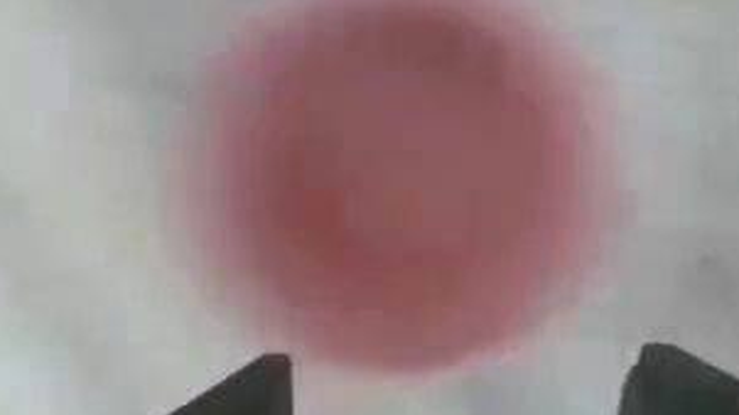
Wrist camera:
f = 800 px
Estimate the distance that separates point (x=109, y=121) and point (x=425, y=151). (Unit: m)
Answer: 0.112 meters
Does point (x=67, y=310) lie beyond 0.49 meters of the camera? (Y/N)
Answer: N
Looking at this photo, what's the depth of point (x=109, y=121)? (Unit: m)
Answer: 0.282 meters
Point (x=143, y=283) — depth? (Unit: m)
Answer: 0.291 meters
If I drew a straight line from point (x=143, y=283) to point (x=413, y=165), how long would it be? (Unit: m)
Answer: 0.108 meters
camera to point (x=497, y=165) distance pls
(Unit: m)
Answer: 0.268 meters
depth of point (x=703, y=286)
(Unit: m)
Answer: 0.266 meters
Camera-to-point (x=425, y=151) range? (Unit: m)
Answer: 0.269 meters
